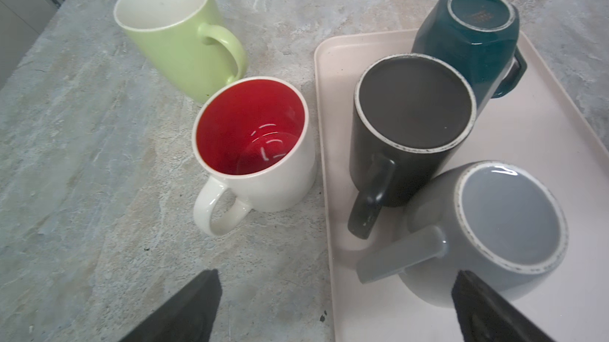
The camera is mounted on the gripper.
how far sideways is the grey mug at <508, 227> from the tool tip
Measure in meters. right: 0.080m
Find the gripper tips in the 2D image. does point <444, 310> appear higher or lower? lower
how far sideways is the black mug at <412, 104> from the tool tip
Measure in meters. right: 0.048m
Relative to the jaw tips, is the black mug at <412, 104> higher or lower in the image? higher
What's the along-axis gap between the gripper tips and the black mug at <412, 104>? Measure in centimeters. around 9.0cm
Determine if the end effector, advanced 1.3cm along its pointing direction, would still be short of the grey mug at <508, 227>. yes
